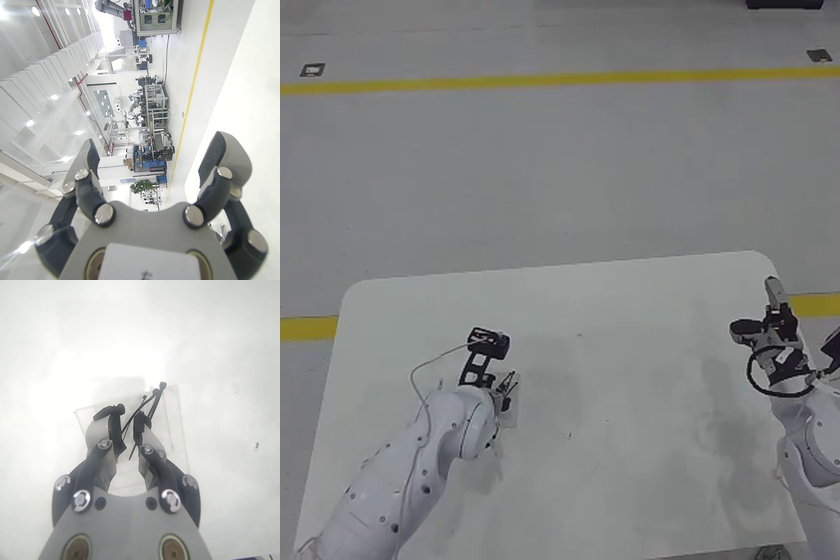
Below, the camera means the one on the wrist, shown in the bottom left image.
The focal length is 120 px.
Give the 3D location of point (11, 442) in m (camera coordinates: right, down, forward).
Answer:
(-0.199, 0.035, 0.163)

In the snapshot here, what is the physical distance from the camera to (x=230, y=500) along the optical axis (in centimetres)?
19.4

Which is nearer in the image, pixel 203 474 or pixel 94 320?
pixel 94 320

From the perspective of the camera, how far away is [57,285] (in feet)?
0.424

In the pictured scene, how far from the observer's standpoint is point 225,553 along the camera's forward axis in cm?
21.9

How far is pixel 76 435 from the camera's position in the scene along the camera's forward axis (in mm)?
166

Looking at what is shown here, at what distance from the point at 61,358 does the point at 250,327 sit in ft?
0.761

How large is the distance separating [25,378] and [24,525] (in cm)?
25.5

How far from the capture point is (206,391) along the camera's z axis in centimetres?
16.2

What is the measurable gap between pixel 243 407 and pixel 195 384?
0.071 m

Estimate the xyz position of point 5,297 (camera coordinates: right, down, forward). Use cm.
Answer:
(-16.6, -15.1, 12.7)

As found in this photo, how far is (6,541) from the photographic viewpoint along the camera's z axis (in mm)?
200

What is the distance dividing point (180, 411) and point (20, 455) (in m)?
0.249

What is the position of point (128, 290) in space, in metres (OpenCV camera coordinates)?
(-0.015, -0.150, 0.134)

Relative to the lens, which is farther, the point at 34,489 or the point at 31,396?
the point at 34,489

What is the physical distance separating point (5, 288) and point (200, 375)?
10.31 inches

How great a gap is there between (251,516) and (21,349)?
1.348 ft

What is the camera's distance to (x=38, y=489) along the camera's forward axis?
178 millimetres

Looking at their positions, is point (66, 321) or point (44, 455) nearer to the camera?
point (66, 321)

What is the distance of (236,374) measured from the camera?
0.160 meters

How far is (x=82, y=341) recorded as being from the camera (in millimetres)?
142
